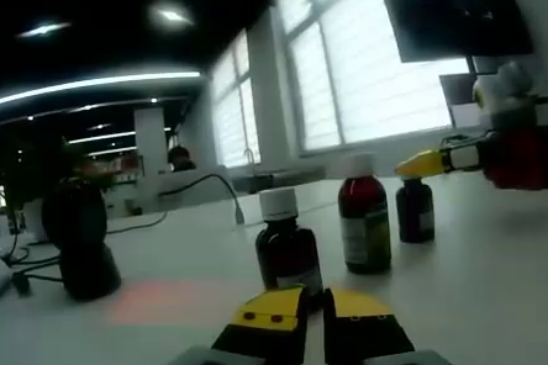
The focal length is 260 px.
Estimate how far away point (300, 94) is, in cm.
222.7
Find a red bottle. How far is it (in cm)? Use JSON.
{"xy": [364, 222], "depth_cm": 23.3}
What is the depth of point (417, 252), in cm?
25.9
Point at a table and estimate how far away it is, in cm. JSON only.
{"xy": [157, 308], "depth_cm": 18.9}
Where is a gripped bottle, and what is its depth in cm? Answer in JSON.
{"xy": [415, 212], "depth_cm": 28.4}
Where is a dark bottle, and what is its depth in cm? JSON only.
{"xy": [288, 249], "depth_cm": 18.2}
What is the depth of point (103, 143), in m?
3.967
